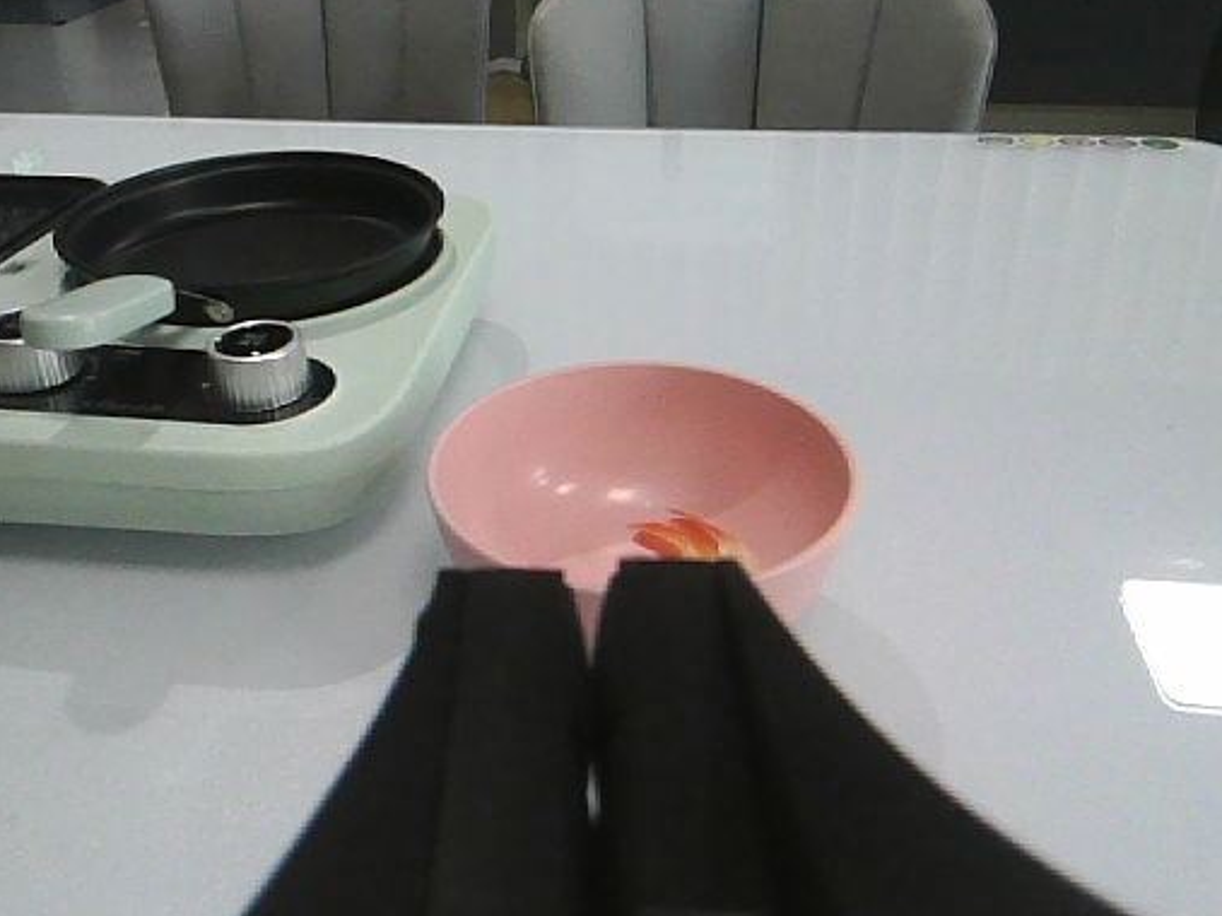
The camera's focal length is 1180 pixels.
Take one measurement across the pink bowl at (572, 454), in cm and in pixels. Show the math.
Real span ~ 12.7 cm
Edge pixels: (433, 505), (854, 484)
Apparent span = sqrt((854 - 433)**2 + (505 - 484)**2) = 422 px
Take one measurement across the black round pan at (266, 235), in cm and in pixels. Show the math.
Real span ~ 15.7 cm
Edge pixels: (56, 248), (437, 227)
Apparent span = sqrt((437 - 56)**2 + (248 - 227)**2) = 382 px
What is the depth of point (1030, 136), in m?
0.858
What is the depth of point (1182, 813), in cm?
31.6
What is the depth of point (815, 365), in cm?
55.2
